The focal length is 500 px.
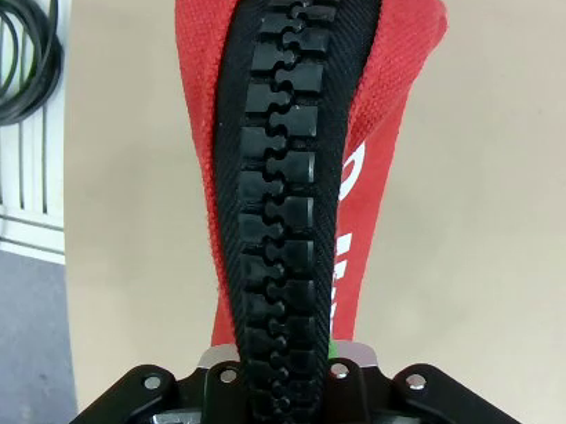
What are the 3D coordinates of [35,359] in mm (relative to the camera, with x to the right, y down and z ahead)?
(-847, 519, 1533)

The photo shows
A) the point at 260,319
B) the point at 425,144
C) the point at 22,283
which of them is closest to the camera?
the point at 260,319

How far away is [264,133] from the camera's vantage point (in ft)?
0.256

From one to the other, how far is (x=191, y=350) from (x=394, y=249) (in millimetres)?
187

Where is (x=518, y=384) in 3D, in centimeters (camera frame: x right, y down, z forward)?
(21.6, 16.2, 41.0)

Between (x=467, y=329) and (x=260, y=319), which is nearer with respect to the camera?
(x=260, y=319)

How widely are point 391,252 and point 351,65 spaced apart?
0.968 feet

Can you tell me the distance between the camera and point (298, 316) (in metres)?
0.086

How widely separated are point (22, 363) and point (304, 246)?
1.812 metres

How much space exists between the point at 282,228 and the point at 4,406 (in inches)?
81.34

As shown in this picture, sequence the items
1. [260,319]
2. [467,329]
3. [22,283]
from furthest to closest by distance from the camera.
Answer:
[22,283]
[467,329]
[260,319]

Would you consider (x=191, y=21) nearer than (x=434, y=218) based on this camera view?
Yes

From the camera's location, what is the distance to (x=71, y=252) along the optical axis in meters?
0.379

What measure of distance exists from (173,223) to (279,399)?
28.5 centimetres

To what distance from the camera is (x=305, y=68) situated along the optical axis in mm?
77

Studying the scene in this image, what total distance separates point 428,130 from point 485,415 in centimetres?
26.2

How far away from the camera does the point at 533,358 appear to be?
398 millimetres

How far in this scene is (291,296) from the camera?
84 mm

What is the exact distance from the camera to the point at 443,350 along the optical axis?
39.6 cm

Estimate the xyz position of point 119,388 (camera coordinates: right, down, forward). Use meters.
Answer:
(-0.036, 0.039, 0.102)

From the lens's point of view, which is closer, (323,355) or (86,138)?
(323,355)

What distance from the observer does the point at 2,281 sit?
4.675ft

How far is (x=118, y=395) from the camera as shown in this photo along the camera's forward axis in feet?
0.329
